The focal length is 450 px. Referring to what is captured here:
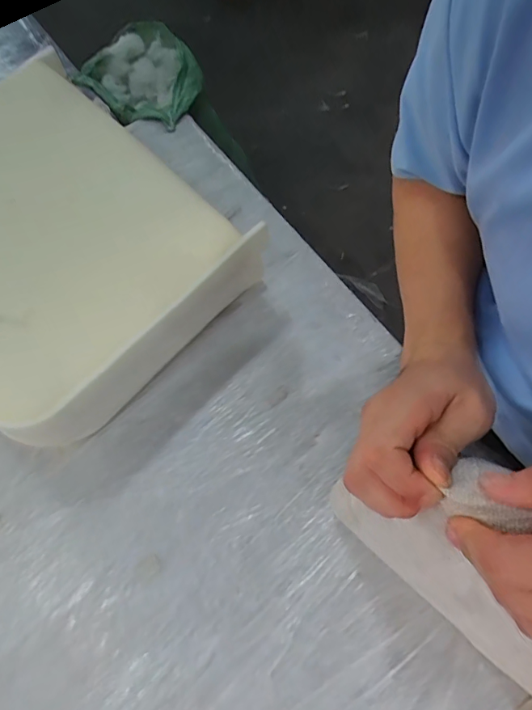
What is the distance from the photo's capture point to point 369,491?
0.285 m

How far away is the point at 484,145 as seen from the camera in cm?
26.9

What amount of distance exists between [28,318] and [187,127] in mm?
536

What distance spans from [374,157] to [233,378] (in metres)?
1.417

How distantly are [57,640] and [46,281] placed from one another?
589mm

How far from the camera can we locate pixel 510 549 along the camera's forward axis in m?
0.224

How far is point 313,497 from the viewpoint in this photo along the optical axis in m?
0.670

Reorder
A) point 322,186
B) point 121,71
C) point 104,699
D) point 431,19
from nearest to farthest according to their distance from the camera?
point 431,19 < point 104,699 < point 121,71 < point 322,186

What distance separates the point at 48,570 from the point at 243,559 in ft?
0.900

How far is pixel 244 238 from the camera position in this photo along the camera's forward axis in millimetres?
606

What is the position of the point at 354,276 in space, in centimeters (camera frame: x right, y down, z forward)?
(29.6, -26.4, 151.1)

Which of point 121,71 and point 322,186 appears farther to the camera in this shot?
point 322,186

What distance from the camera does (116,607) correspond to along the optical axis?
61.5cm

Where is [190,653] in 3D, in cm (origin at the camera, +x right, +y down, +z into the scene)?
(-10.1, 40.0, 60.5)

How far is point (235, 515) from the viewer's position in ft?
2.159

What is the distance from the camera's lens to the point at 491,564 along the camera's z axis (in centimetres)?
23.1

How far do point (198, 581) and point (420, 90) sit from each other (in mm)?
625

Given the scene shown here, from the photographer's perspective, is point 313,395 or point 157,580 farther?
point 313,395

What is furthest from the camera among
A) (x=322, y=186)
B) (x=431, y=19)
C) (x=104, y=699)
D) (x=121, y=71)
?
(x=322, y=186)

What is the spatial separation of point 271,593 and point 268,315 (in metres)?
0.423

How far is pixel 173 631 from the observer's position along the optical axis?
2.008 feet

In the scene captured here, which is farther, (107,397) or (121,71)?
(121,71)

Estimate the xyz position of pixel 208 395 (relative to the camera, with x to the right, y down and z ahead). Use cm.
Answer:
(-9.2, 6.4, 72.2)
